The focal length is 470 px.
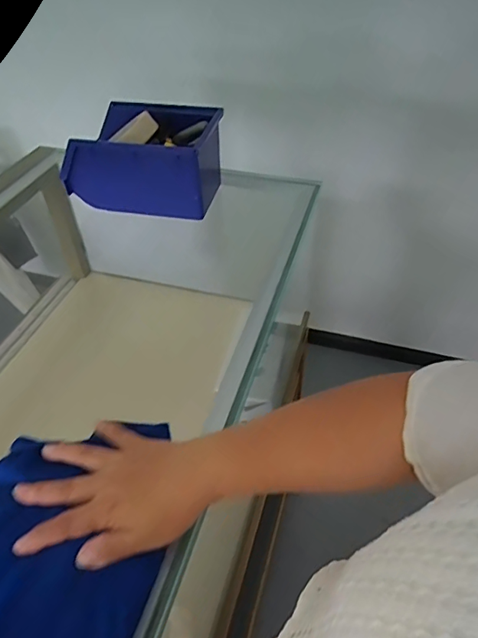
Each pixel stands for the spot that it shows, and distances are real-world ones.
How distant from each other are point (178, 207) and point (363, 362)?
109.6cm

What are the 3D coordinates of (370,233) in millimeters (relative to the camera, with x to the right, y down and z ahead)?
(446, -289, 1581)

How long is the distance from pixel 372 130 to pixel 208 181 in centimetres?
57.6

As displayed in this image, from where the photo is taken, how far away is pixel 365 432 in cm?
34.6

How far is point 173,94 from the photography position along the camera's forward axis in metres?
1.42

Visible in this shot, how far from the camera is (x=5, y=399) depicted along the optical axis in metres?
0.89

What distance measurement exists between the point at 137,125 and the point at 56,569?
1.922ft

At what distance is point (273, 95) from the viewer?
124.7 centimetres

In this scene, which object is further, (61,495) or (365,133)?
(365,133)

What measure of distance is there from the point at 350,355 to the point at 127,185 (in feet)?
3.76

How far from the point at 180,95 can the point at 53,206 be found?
26.75 inches

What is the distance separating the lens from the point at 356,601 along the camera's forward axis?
225mm

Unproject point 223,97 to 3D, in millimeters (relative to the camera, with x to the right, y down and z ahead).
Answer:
(-45, -637, 1339)

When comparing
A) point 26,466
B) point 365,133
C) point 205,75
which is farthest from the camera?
point 205,75

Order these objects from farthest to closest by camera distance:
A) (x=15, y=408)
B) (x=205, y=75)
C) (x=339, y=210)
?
(x=339, y=210) > (x=205, y=75) > (x=15, y=408)

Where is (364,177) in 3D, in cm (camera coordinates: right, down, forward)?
(35.5, -39.8, 131.1)

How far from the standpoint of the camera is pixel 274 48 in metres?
1.12

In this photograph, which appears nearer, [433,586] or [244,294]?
[433,586]

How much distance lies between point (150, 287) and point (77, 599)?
764 mm

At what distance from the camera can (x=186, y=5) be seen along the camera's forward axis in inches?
47.13

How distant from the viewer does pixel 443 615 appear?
7.46 inches

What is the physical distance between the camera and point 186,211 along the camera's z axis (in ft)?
2.23

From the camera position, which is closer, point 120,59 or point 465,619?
point 465,619
